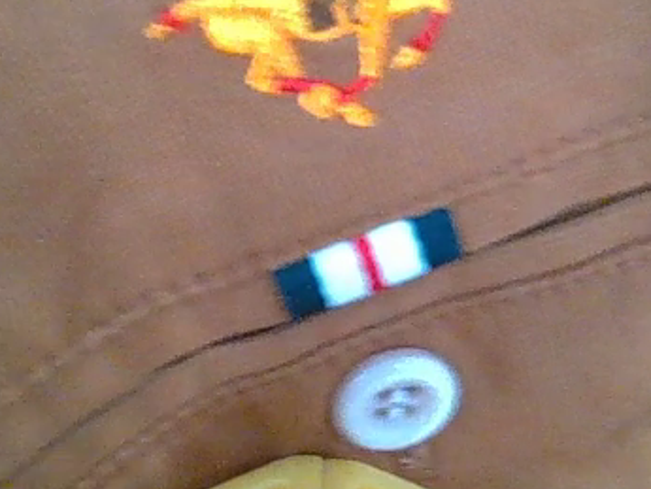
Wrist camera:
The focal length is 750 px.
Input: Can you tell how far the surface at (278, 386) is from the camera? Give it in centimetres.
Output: Around 9.0 centimetres.
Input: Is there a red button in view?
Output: Nope.
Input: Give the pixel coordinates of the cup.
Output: I don't see any cup in this image.
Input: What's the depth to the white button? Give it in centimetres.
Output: Around 9.4 centimetres.
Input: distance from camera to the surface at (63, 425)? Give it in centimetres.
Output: Around 8.6 centimetres.
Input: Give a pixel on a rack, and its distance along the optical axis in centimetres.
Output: I can't see the rack here.
